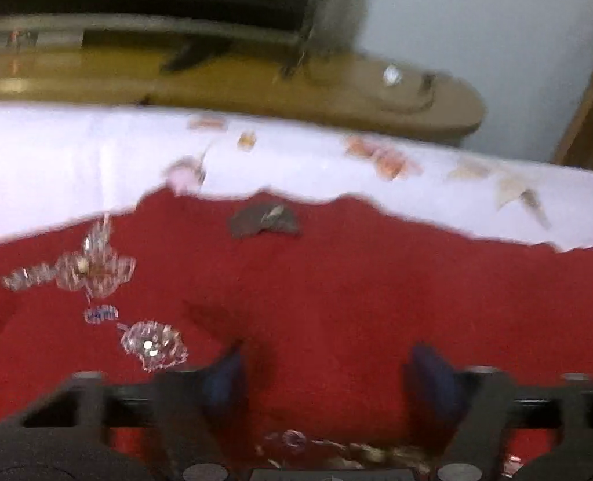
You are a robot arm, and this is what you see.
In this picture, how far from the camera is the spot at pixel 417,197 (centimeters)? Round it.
32 cm
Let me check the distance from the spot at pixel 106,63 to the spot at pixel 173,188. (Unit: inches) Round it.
20 in
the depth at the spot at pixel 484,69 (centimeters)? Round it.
106 cm
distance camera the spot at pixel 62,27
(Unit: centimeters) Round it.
61 cm
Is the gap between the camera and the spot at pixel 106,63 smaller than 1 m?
Yes
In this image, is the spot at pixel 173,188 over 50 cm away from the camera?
No
